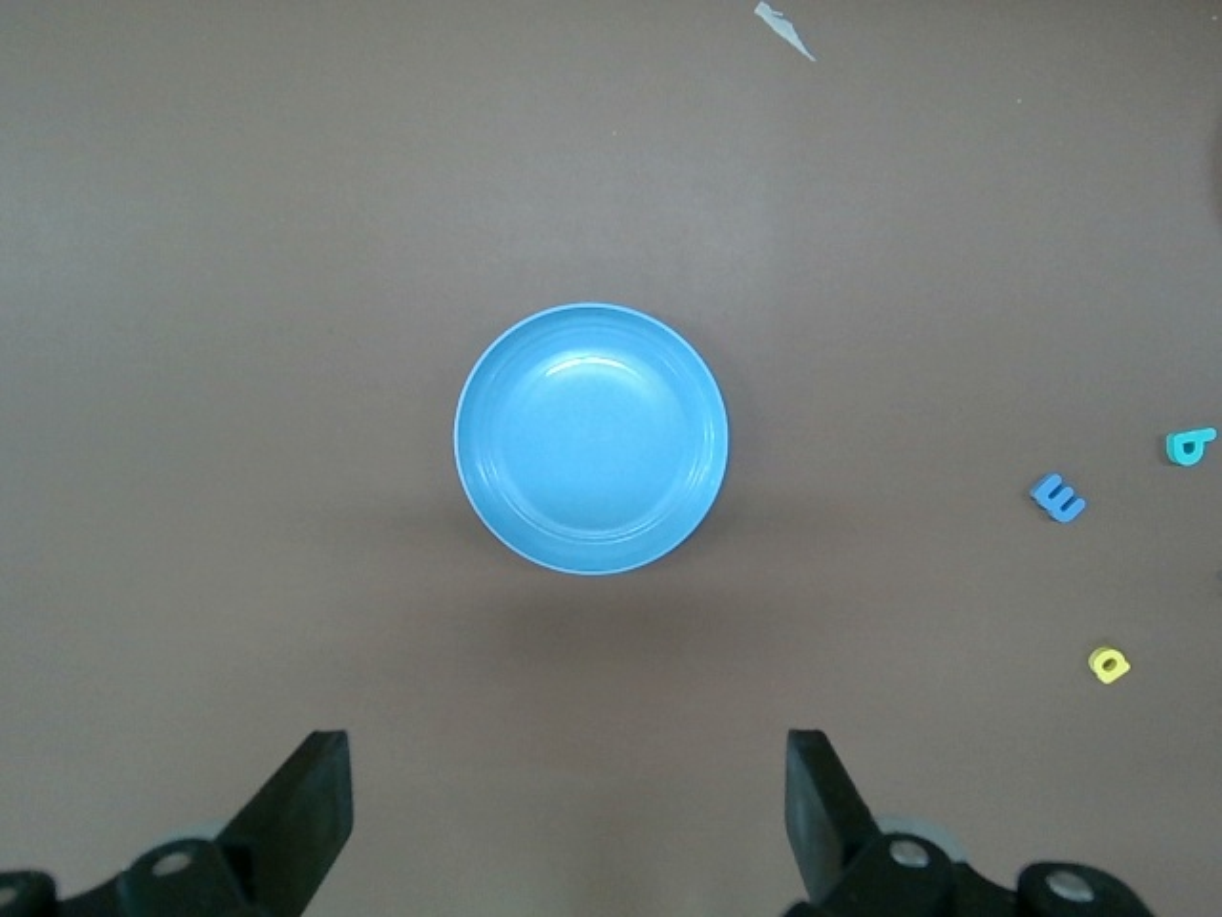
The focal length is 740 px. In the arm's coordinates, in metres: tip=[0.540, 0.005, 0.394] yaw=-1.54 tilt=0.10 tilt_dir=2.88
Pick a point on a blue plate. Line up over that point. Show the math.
Blue plate: at (592, 430)
Going straight down, the gripper lands at: (618, 452)
Offset right in the image ≈ -0.018 m
Offset up in the image ≈ 0.017 m
Image right, in the arm's axes = (cos(yaw), sin(yaw)) = (cos(-1.54), sin(-1.54)) = (0.031, -1.000)
Image up, in the arm's axes = (-sin(yaw), cos(yaw)) = (1.000, 0.031)
Move = offset right × image right + offset up × image up = -0.018 × (0.031, -1.000) + 0.017 × (1.000, 0.031) = (0.016, 0.019) m
New position = tip + move = (0.540, 0.005) + (0.016, 0.019) = (0.556, 0.024) m
Length of the move = √(0.016² + 0.019²) = 0.025 m
Lined up before moving (within 0.02 m)? 0.025 ≥ 0.02, so no
